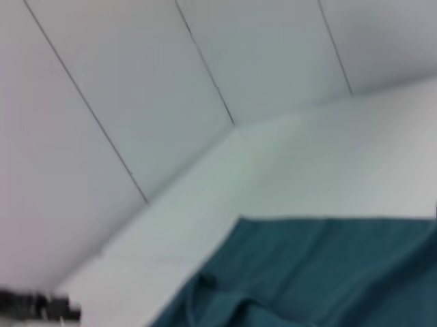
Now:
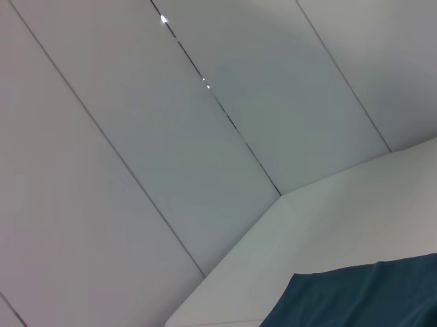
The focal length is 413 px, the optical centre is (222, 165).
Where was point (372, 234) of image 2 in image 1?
[322, 183]
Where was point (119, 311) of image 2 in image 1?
[53, 232]
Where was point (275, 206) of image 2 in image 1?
[228, 137]
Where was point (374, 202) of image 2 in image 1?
[328, 148]
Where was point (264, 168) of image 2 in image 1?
[221, 96]
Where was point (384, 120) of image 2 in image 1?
[351, 60]
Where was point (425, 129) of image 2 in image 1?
[391, 76]
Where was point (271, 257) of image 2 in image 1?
[217, 193]
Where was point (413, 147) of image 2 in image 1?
[375, 93]
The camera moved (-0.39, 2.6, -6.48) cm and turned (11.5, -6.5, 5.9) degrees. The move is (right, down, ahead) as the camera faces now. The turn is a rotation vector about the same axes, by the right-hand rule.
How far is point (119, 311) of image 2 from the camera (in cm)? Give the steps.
Same point in image 1: (53, 232)
Lens distortion: small
Without the rotation = (53, 232) rotated by (-11.5, 6.5, -5.9) degrees = (110, 332)
Disparity in y = 332 − 311 = 21 px
Pixels from centre = 332 − 165 = 167 px
Depth = (focal length × move down − pixels from centre × move ahead) / disparity = (413 × 2.6 − 167 × (-6.48)) / 21 = (1073.8 − (-1082.16)) / 21 = 2155.96 / 21 = 102.7 cm
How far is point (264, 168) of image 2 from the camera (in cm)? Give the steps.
Same point in image 1: (221, 96)
Lens distortion: small
Without the rotation = (221, 96) rotated by (-11.5, 6.5, -5.9) degrees = (265, 177)
Disparity in y = 177 − 168 = 9 px, too small to triangulate
Depth by eye ≈ 135.6 cm
